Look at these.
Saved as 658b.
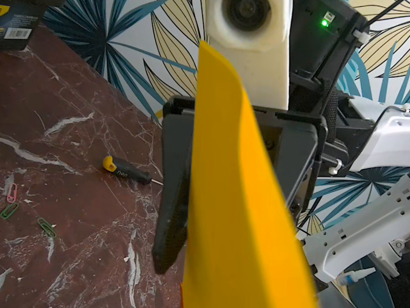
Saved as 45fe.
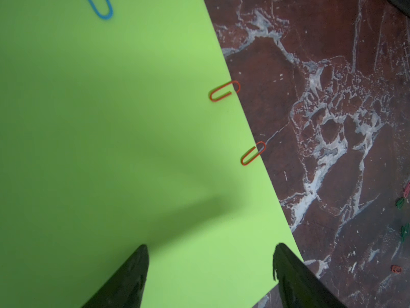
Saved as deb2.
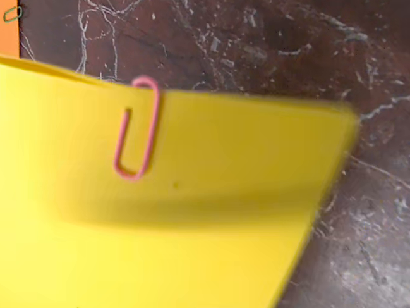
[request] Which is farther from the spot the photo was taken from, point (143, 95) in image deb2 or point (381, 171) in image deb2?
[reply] point (381, 171) in image deb2
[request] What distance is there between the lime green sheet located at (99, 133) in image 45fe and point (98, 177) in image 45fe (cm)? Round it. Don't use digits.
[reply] two centimetres
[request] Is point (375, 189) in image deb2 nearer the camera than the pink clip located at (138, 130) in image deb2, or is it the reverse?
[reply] the pink clip located at (138, 130) in image deb2
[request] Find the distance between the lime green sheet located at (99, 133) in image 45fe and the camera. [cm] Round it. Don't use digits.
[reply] nine centimetres
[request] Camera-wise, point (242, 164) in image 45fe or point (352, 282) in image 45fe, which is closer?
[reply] point (242, 164) in image 45fe
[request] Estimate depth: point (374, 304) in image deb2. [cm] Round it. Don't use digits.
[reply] twenty-one centimetres
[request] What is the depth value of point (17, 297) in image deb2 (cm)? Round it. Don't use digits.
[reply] fifteen centimetres
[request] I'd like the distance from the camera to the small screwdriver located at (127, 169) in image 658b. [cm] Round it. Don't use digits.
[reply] fifty-one centimetres
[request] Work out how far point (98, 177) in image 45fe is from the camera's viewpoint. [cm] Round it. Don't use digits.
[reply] nine centimetres
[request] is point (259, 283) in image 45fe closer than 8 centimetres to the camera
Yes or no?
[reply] no
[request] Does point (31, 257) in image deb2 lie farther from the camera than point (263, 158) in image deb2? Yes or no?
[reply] yes
